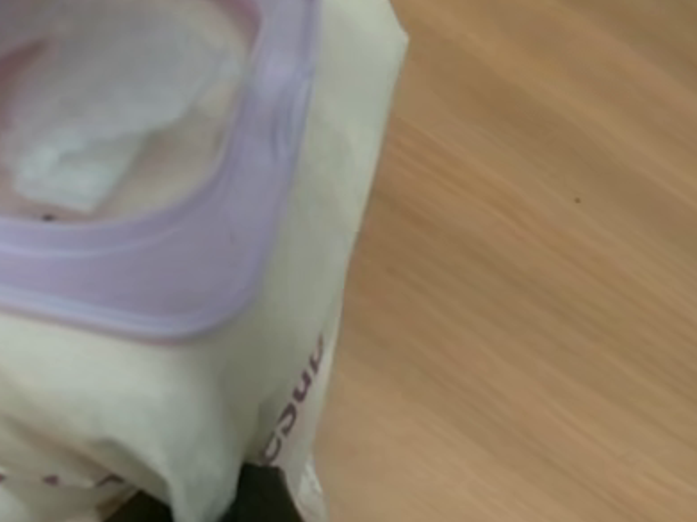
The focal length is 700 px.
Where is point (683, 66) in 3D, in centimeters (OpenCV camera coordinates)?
(21.4, -12.4, 46.9)

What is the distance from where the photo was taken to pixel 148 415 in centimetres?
8.5

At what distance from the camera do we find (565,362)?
24.5 centimetres

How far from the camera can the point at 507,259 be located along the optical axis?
0.265m

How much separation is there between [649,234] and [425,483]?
0.190 m

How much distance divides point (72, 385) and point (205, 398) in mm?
17

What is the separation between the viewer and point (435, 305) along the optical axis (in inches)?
9.16

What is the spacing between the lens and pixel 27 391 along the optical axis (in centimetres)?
8.4

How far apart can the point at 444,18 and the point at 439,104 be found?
0.248ft

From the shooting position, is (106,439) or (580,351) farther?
(580,351)

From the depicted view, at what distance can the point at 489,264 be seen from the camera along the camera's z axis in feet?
0.848

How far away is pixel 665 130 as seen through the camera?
39.7 centimetres

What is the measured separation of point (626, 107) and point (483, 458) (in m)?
0.261

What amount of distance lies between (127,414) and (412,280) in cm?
15.9

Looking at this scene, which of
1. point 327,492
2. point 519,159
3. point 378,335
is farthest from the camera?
point 519,159

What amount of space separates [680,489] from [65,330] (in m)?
0.217

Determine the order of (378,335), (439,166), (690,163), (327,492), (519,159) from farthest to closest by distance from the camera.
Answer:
(690,163) > (519,159) > (439,166) > (378,335) > (327,492)

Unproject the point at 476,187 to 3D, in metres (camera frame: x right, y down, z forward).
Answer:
(0.051, -0.029, 0.285)

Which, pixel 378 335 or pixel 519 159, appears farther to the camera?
pixel 519 159

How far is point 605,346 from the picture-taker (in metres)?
0.259

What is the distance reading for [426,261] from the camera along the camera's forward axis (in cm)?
24.5

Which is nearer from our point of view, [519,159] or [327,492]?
[327,492]

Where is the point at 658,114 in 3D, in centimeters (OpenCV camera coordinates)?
(17.3, -8.1, 40.7)
